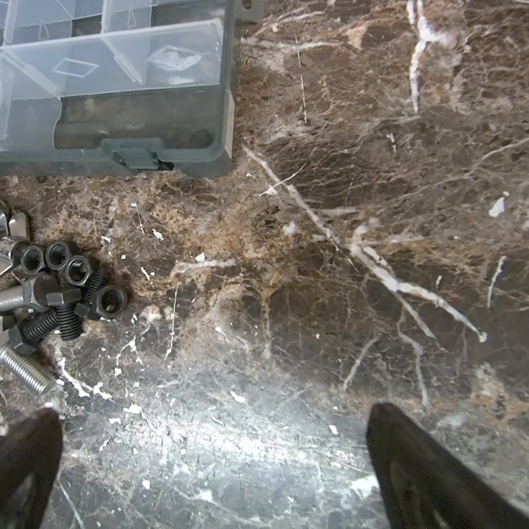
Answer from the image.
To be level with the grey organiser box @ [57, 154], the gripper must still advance 14 centimeters.
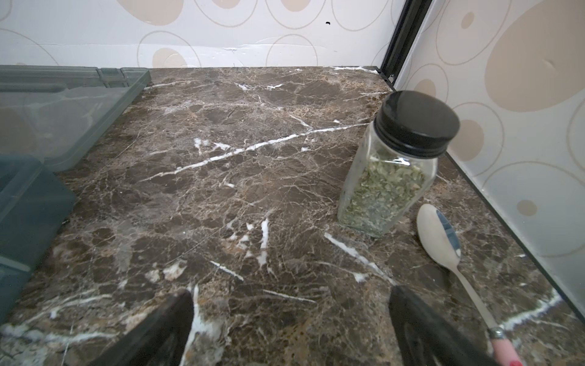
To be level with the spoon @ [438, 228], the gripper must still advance 8 centimeters.
